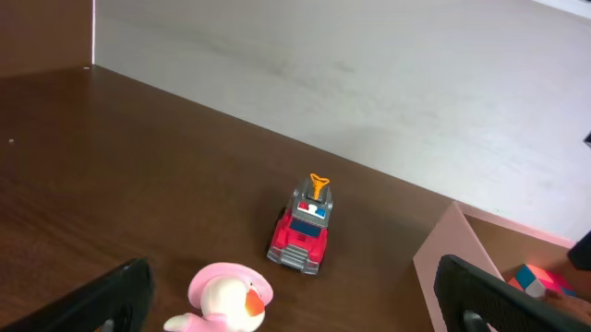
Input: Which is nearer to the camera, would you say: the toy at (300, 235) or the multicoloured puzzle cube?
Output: toy
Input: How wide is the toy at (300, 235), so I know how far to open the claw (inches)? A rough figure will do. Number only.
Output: 2
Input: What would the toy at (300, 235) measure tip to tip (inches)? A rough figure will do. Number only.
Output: 4
